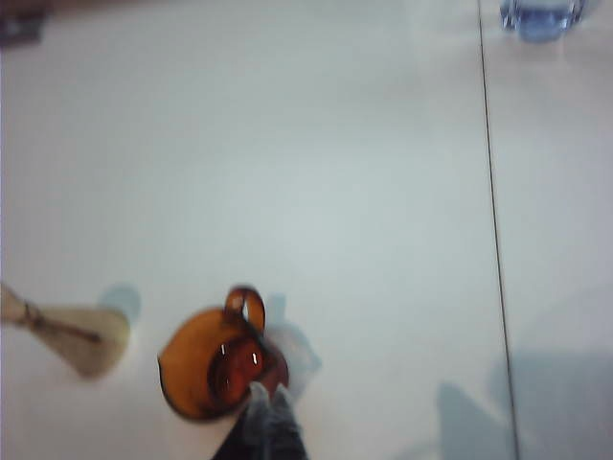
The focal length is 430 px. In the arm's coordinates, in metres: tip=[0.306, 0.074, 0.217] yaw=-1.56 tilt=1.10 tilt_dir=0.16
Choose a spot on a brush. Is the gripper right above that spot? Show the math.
Brush: at (67, 331)
Where the gripper would land: (390, 452)
Offset right in the picture ≈ -0.205 m
Offset up in the picture ≈ 0.069 m
Picture right, in the arm's axes = (cos(yaw), sin(yaw)) = (cos(-1.56), sin(-1.56)) = (0.011, -1.000)
Picture up, in the arm's axes = (-sin(yaw), cos(yaw)) = (1.000, 0.011)
Move = offset right × picture right + offset up × picture up = -0.205 × (0.011, -1.000) + 0.069 × (1.000, 0.011) = (0.067, 0.206) m
New position = tip + move = (0.306, 0.074) + (0.067, 0.206) = (0.373, 0.280) m
Length of the move = √(0.067² + 0.206²) = 0.217 m
Lined up (within 0.02 m)? 0.217 ≥ 0.02, so no
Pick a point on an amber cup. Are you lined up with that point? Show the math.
Amber cup: at (215, 368)
Where the gripper would land: (390, 452)
Offset right in the picture ≈ -0.105 m
Offset up in the picture ≈ 0.045 m
Picture right, in the arm's axes = (cos(yaw), sin(yaw)) = (cos(-1.56), sin(-1.56)) = (0.011, -1.000)
Picture up, in the arm's axes = (-sin(yaw), cos(yaw)) = (1.000, 0.011)
Move = offset right × picture right + offset up × picture up = -0.105 × (0.011, -1.000) + 0.045 × (1.000, 0.011) = (0.044, 0.105) m
New position = tip + move = (0.306, 0.074) + (0.044, 0.105) = (0.350, 0.179) m
Length of the move = √(0.044² + 0.105²) = 0.114 m
Lined up (within 0.02 m)? 0.114 ≥ 0.02, so no
